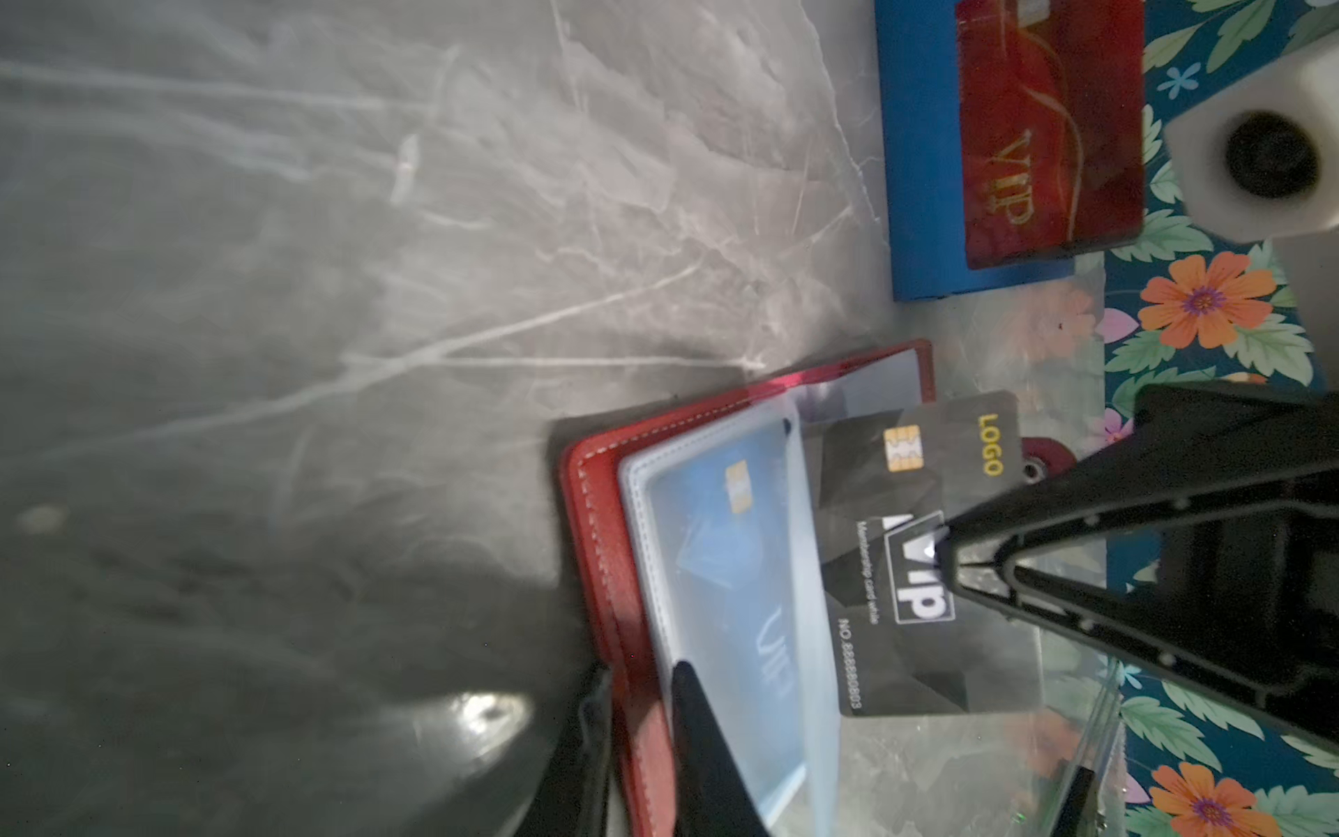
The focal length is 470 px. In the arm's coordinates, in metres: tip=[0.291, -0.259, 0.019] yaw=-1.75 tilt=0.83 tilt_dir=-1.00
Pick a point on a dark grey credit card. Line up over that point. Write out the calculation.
Dark grey credit card: at (905, 565)
Going straight down, the gripper lands at: (645, 681)
Offset right in the image ~ 0.075 m
Offset up in the image ~ 0.015 m
Image right, in the arm's axes = (cos(yaw), sin(yaw)) = (cos(-1.75), sin(-1.75)) = (-0.178, -0.984)
Image up, in the arm's axes = (-sin(yaw), cos(yaw)) = (0.984, -0.178)
Move = offset right * image right + offset up * image up = 0.075 * (-0.178, -0.984) + 0.015 * (0.984, -0.178) = (0.001, -0.076) m
New position = tip + move = (0.291, -0.259) + (0.001, -0.076) = (0.292, -0.335) m
Distance to move = sqrt(0.001**2 + (-0.076)**2) = 0.076 m
Lined up already (within 0.02 m)? 0.076 >= 0.02, so no
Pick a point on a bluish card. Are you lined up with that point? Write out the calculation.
Bluish card: at (724, 549)
Going straight down, the gripper lands at: (645, 681)
Offset right in the image ~ 0.021 m
Offset up in the image ~ 0.023 m
Image right, in the arm's axes = (cos(yaw), sin(yaw)) = (cos(-1.75), sin(-1.75)) = (-0.178, -0.984)
Image up, in the arm's axes = (-sin(yaw), cos(yaw)) = (0.984, -0.178)
Move = offset right * image right + offset up * image up = 0.021 * (-0.178, -0.984) + 0.023 * (0.984, -0.178) = (0.019, -0.025) m
New position = tip + move = (0.291, -0.259) + (0.019, -0.025) = (0.310, -0.284) m
Distance to move = sqrt(0.019**2 + (-0.025)**2) = 0.031 m
Lined up (within 0.02 m)? 0.031 >= 0.02, so no
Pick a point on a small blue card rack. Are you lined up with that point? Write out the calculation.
Small blue card rack: at (920, 145)
Going straight down, the gripper lands at: (645, 681)
Offset right in the image ~ 0.116 m
Offset up in the image ~ 0.147 m
Image right, in the arm's axes = (cos(yaw), sin(yaw)) = (cos(-1.75), sin(-1.75)) = (-0.178, -0.984)
Image up, in the arm's axes = (-sin(yaw), cos(yaw)) = (0.984, -0.178)
Move = offset right * image right + offset up * image up = 0.116 * (-0.178, -0.984) + 0.147 * (0.984, -0.178) = (0.124, -0.140) m
New position = tip + move = (0.291, -0.259) + (0.124, -0.140) = (0.415, -0.399) m
Distance to move = sqrt(0.124**2 + (-0.140)**2) = 0.187 m
Lined up (within 0.02 m)? 0.187 >= 0.02, so no
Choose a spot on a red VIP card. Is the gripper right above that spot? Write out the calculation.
Red VIP card: at (1052, 123)
Going straight down, the gripper lands at: (645, 681)
Offset right in the image ~ 0.140 m
Offset up in the image ~ 0.147 m
Image right, in the arm's axes = (cos(yaw), sin(yaw)) = (cos(-1.75), sin(-1.75)) = (-0.178, -0.984)
Image up, in the arm's axes = (-sin(yaw), cos(yaw)) = (0.984, -0.178)
Move = offset right * image right + offset up * image up = 0.140 * (-0.178, -0.984) + 0.147 * (0.984, -0.178) = (0.120, -0.164) m
New position = tip + move = (0.291, -0.259) + (0.120, -0.164) = (0.411, -0.423) m
Distance to move = sqrt(0.120**2 + (-0.164)**2) = 0.203 m
Lined up (within 0.02 m)? 0.203 >= 0.02, so no
